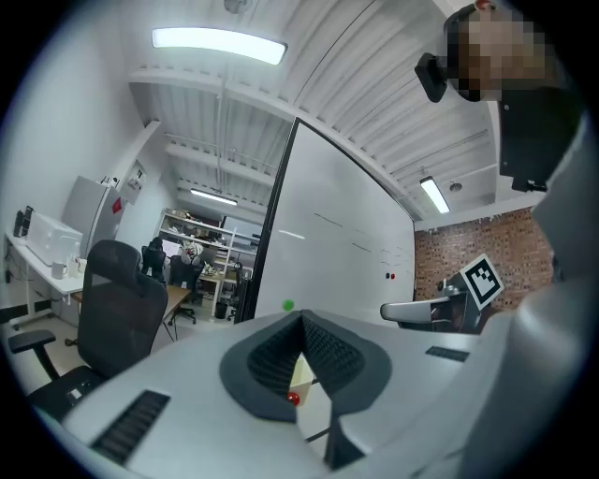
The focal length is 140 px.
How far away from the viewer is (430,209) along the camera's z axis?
2772 millimetres

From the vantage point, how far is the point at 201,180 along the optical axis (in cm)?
327.5

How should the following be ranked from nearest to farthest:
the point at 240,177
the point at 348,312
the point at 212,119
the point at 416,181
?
the point at 348,312 → the point at 212,119 → the point at 416,181 → the point at 240,177

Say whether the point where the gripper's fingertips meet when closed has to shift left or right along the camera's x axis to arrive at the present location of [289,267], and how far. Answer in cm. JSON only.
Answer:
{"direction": "left", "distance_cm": 3.5}

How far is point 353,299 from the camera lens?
480 mm

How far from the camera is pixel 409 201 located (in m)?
2.48

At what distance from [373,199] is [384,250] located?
0.865 feet

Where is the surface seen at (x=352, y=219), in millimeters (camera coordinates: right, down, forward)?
(206, -73, 534)

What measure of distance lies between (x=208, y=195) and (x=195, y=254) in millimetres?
1978

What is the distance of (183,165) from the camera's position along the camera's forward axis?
2627 millimetres

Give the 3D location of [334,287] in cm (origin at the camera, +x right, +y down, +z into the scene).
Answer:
(11.2, 16.1, 43.6)

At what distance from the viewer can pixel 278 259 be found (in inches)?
13.64

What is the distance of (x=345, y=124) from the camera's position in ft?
4.92

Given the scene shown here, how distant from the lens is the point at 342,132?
1.63m

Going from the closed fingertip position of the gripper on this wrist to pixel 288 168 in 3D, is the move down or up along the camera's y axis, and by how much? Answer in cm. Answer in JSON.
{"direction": "up", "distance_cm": 26.3}

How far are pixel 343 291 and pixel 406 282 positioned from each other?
0.71m

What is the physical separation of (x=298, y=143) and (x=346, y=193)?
264 mm

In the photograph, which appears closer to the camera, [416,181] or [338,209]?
[338,209]

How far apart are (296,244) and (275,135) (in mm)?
2159

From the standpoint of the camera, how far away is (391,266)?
69.3 centimetres

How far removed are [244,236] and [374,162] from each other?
3665 millimetres

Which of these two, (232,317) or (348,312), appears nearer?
(348,312)

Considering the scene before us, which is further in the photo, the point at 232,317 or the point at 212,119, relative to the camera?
the point at 232,317

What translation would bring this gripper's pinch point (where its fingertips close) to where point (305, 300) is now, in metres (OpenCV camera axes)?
(0.007, 0.120, 0.261)

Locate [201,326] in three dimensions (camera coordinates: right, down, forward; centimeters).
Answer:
(-160.4, 144.2, 181.4)

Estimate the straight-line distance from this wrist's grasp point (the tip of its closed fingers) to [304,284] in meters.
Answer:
0.28

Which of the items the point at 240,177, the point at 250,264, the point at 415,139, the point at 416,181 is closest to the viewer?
the point at 415,139
